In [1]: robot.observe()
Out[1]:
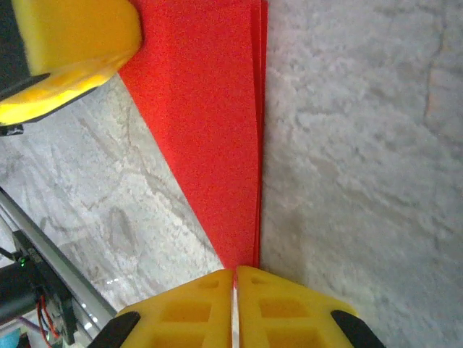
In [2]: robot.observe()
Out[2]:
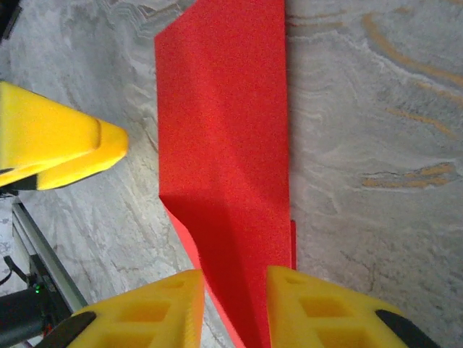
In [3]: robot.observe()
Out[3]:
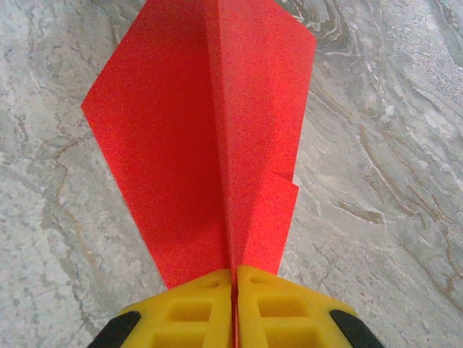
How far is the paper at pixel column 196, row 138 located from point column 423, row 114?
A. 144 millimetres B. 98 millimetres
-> A
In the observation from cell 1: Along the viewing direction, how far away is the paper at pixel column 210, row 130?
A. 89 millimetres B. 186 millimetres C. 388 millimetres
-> A
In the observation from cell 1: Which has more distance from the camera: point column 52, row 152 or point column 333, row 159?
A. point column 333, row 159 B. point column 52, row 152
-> B
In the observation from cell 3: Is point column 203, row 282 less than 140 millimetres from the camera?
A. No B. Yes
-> B
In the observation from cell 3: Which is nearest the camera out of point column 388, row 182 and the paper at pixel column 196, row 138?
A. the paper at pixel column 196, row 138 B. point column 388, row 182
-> A
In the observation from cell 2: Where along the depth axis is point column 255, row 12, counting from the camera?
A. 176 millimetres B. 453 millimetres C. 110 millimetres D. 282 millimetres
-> C
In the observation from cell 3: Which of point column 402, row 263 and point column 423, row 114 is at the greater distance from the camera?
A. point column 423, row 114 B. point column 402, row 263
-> A
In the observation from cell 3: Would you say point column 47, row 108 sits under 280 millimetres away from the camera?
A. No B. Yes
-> B
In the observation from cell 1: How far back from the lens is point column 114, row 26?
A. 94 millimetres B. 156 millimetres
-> A
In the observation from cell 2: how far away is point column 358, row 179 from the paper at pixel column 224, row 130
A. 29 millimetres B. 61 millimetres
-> B
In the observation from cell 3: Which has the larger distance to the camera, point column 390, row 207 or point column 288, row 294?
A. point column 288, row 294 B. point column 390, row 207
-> B
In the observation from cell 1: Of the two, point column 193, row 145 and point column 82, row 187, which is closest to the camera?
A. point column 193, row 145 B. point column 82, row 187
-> A
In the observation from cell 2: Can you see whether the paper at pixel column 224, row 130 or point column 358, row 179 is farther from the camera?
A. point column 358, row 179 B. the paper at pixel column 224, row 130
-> B
